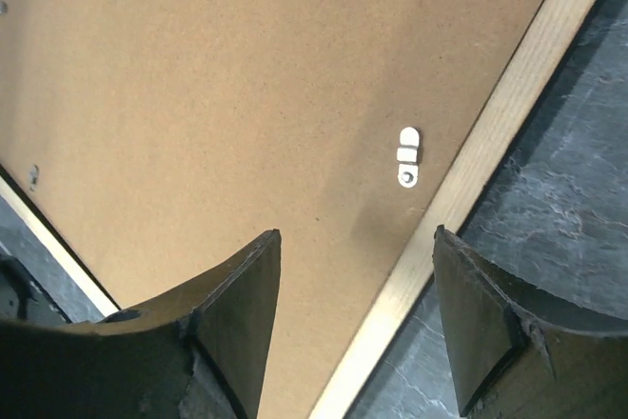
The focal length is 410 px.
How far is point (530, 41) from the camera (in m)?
0.15
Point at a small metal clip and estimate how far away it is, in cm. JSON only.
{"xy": [409, 133], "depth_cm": 16.6}
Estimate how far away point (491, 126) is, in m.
0.16
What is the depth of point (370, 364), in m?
0.19
